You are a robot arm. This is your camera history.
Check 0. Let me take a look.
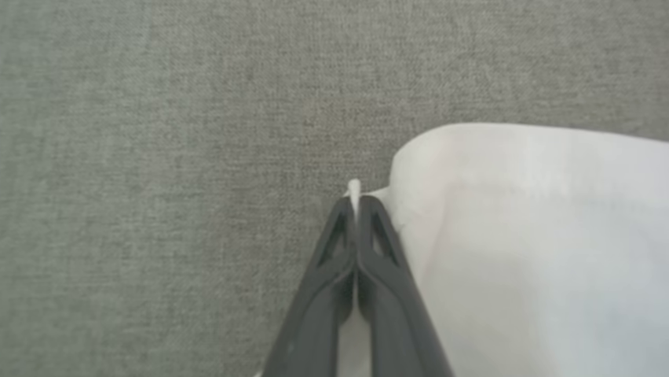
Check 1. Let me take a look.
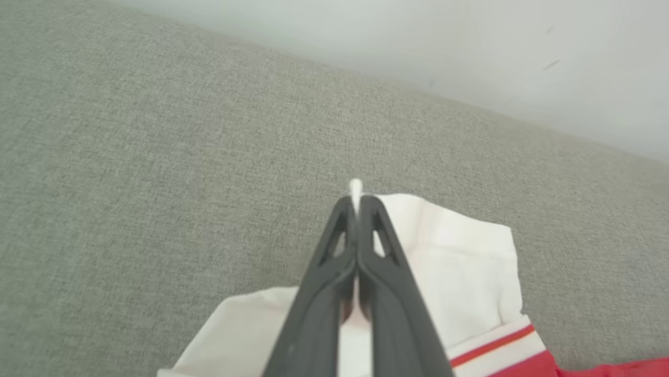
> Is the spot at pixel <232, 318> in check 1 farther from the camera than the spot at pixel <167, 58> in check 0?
yes
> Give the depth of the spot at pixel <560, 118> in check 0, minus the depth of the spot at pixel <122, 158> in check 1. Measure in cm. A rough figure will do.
-10 cm
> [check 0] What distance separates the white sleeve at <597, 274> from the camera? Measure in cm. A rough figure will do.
9 cm
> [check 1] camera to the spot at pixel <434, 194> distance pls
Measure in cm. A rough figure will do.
23 cm
